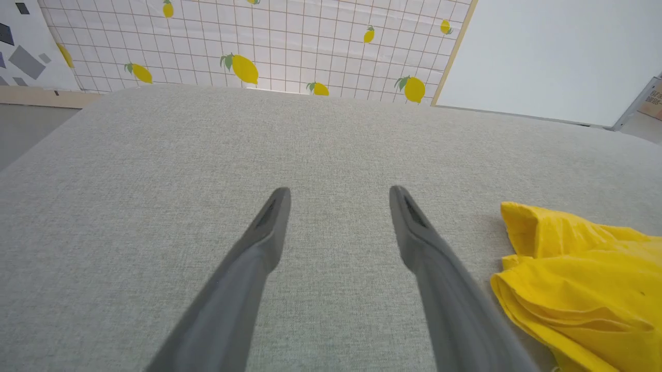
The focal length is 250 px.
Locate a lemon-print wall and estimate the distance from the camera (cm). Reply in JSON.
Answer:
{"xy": [248, 41], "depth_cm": 76.3}

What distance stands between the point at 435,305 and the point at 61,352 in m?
0.191

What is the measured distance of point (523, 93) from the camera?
1113 millimetres

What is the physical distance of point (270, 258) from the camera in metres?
0.081

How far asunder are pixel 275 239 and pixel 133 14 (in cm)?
95.2

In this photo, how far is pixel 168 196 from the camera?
203 millimetres

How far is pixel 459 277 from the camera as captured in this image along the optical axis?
0.063 meters

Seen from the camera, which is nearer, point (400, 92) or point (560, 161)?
point (560, 161)

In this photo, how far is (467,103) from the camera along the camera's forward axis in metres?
1.118

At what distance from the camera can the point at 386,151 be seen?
0.279 meters

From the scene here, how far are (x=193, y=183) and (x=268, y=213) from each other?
156mm

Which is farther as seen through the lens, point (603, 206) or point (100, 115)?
point (100, 115)

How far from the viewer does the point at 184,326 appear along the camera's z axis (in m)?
0.054

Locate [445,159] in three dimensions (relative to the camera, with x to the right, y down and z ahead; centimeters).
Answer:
(12.9, -2.0, 28.1)

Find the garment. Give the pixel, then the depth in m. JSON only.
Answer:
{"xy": [586, 282], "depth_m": 0.154}

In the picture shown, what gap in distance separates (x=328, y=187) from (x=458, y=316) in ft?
0.574

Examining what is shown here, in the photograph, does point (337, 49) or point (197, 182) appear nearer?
point (197, 182)

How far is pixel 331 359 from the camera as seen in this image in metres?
0.137

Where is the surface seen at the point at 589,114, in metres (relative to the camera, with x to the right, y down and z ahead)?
(1.308, -0.315, 1.208)
